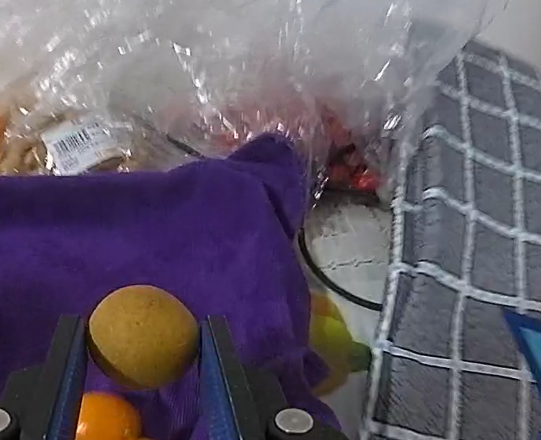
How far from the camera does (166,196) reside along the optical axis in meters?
0.274

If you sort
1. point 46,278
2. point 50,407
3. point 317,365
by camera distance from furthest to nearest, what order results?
point 46,278, point 317,365, point 50,407

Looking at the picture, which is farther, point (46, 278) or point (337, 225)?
point (337, 225)

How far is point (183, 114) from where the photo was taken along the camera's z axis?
30.2 cm

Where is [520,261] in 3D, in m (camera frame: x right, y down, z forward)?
(0.145, 0.023, 0.249)

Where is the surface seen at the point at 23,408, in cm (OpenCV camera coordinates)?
(-4.2, 3.4, 7.3)

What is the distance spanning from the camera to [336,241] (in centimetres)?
29.6

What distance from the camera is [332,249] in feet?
0.955

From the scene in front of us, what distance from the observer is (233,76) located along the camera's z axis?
0.298 metres

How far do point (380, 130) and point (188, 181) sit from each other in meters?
0.114

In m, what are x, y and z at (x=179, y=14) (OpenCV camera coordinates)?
(-0.055, -0.136, 0.296)

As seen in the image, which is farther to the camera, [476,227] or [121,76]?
[121,76]

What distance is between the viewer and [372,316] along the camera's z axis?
0.851 ft

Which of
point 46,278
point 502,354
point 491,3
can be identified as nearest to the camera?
point 502,354

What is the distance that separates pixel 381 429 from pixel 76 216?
0.205 metres

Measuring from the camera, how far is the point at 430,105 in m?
0.277

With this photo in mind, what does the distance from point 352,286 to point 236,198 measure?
0.272 feet

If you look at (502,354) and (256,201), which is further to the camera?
(256,201)

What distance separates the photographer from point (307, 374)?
17.2cm

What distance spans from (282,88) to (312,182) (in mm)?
58

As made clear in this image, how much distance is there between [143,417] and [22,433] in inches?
5.29

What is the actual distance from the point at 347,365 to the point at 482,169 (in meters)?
0.139

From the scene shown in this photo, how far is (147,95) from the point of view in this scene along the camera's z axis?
301mm
